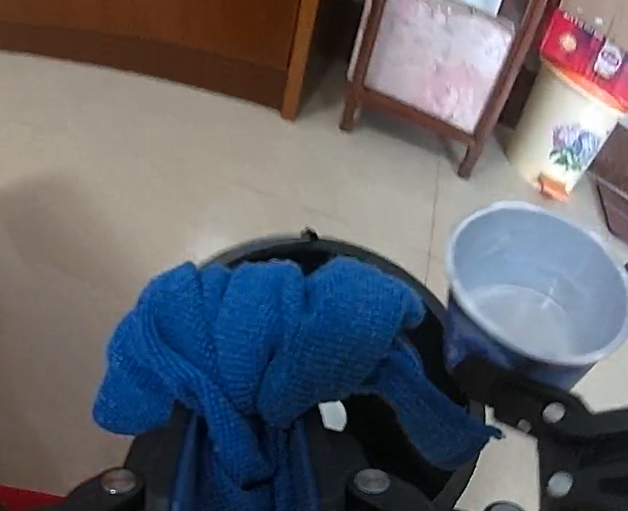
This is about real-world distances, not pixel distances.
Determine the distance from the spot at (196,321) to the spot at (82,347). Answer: Close to 19.0 in.
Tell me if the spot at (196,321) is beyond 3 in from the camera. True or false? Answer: true
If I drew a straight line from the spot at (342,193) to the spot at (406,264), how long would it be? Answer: roughly 7.1 in
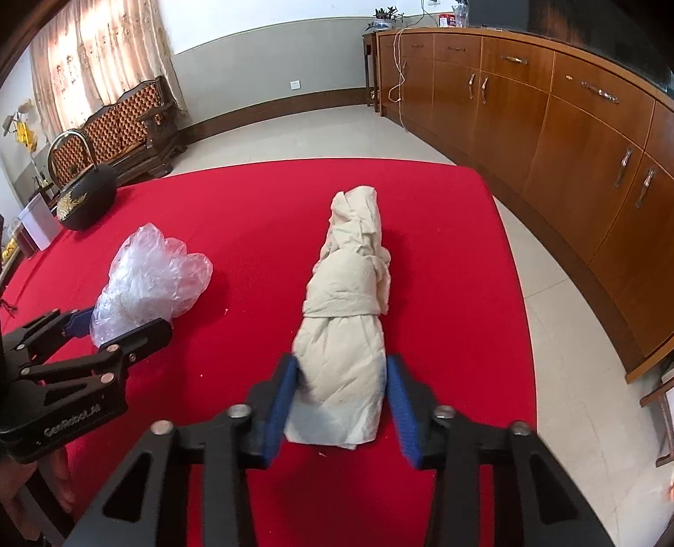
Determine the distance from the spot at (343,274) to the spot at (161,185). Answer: Close to 15.7 in.
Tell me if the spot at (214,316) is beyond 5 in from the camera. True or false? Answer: true
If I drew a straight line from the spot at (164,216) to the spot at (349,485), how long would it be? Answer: roughly 12.8 in
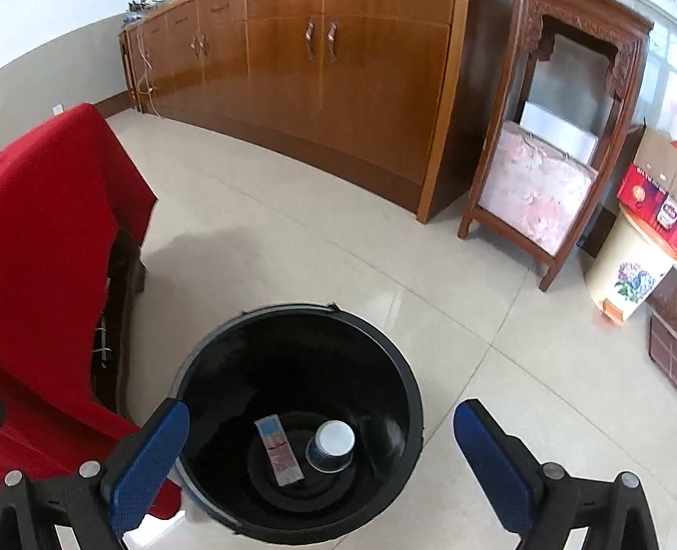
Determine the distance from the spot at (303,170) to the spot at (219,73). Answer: Close to 25.2 in.
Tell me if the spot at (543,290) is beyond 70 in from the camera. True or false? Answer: false
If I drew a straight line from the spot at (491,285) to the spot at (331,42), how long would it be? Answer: roughly 31.2 in
